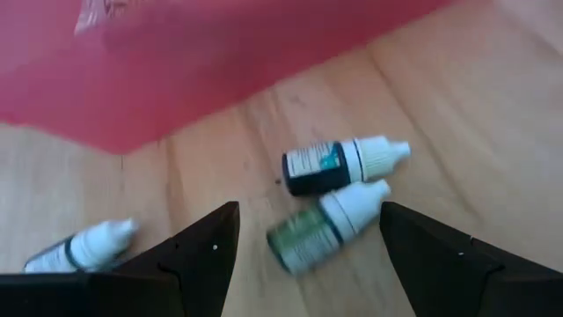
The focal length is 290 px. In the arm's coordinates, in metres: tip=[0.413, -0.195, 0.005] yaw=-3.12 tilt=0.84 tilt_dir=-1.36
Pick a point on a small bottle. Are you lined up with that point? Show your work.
Small bottle: at (311, 234)
Where the gripper would land, going straight down: (310, 211)
Gap right in the image: about 0.001 m
Gap up in the image: about -0.011 m
Image right, in the arm's axes = (cos(yaw), sin(yaw)) = (cos(-3.12), sin(-3.12)) = (-1.000, -0.022)
Image up, in the arm's axes = (-sin(yaw), cos(yaw)) = (0.022, -1.000)
Move = gap right * image right + gap up * image up = 0.001 * (-1.000, -0.022) + (-0.011) * (0.022, -1.000) = (-0.001, 0.011) m
New position = tip + move = (0.413, -0.195) + (-0.001, 0.011) = (0.412, -0.184) m
Length of the move = sqrt((-0.001)^2 + 0.011^2) = 0.011 m
Lined up (within 0.02 m)? 0.011 < 0.02, so yes
